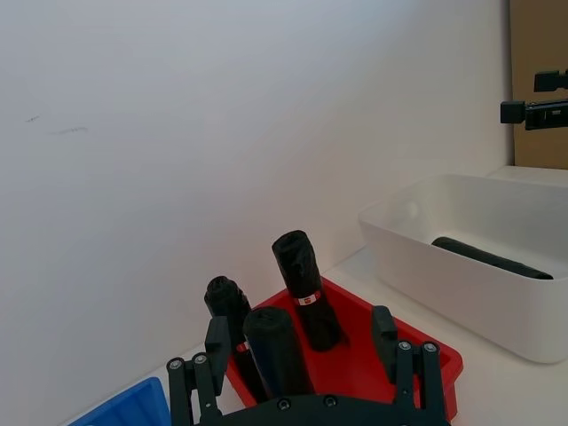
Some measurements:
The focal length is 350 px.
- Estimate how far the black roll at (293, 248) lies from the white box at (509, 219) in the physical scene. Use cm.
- Best guess: 34.1 cm.
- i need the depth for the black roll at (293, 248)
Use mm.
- I'd say 395 mm.
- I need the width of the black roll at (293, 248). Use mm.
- Close to 37 mm.
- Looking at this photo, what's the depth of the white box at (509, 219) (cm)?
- Looks like 50.8 cm.
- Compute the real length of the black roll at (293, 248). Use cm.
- It's 16.0 cm long.
